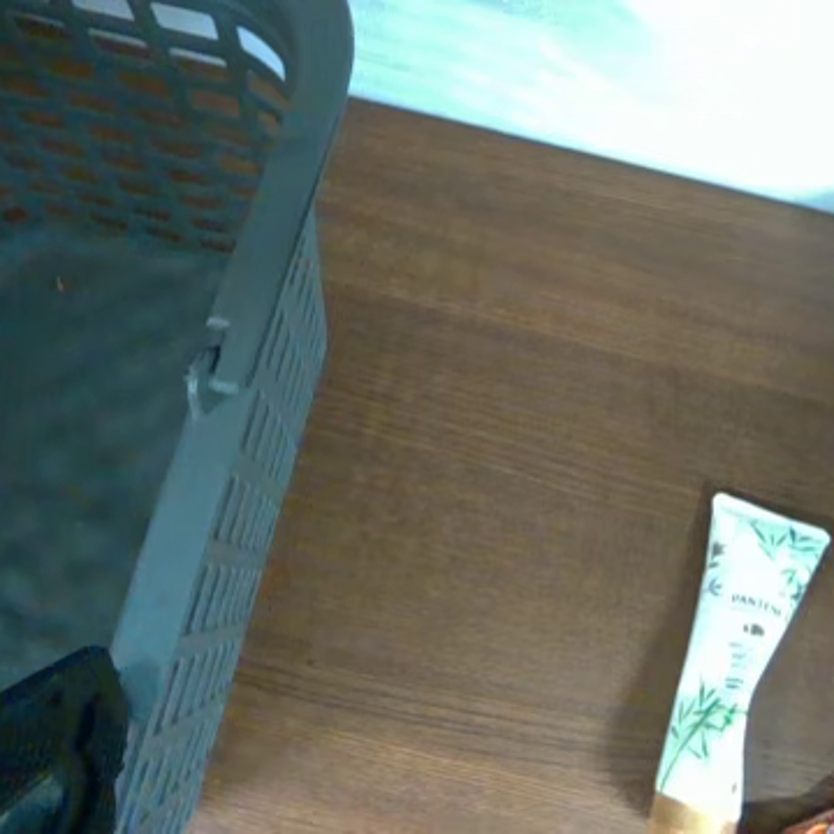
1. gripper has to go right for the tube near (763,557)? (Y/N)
Y
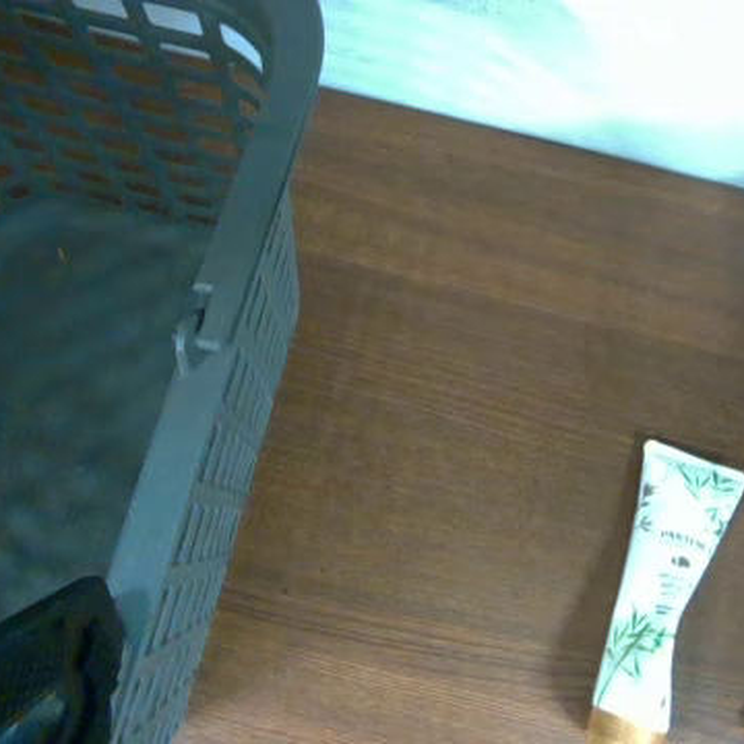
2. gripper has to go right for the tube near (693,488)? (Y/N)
Y
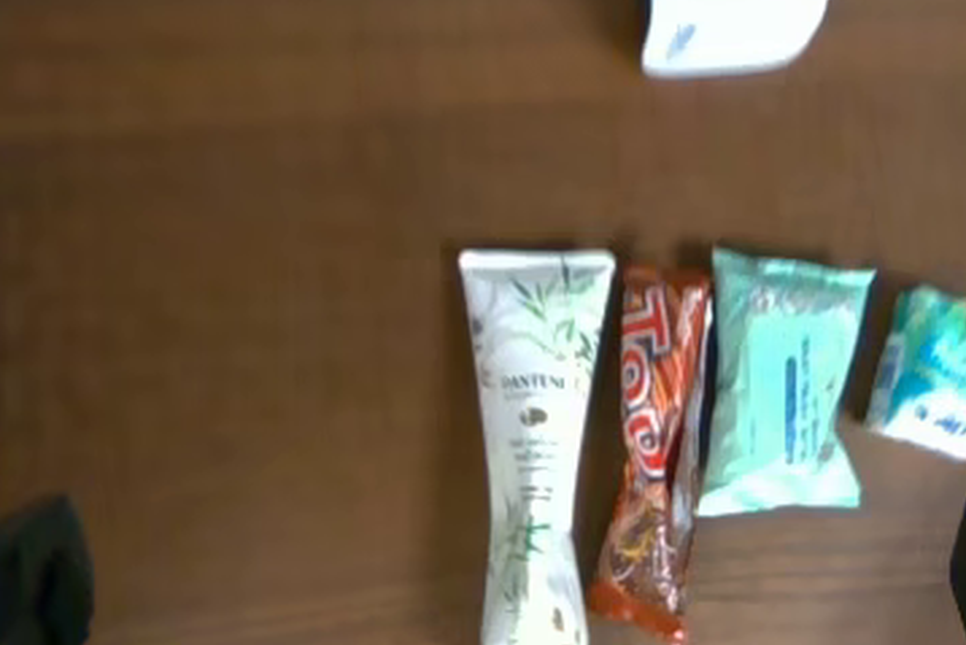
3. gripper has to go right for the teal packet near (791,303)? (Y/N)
Y
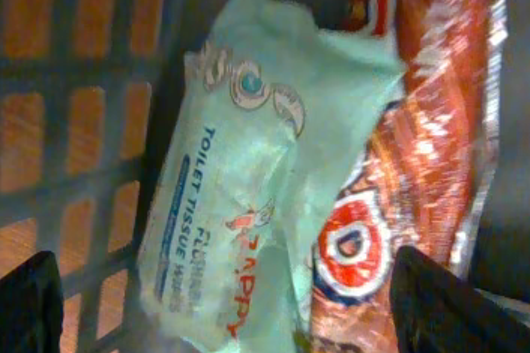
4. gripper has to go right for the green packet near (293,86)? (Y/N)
Y
